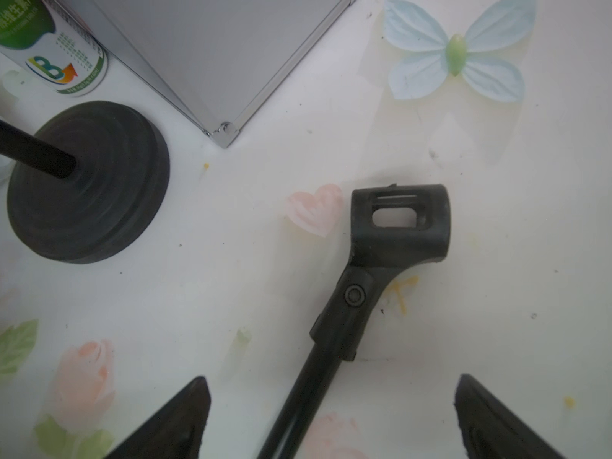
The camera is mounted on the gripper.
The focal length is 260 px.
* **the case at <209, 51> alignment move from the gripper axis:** left by 0.070 m, up by 0.112 m
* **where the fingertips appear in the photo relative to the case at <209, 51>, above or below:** below
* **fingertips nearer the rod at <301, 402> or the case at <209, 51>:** rod
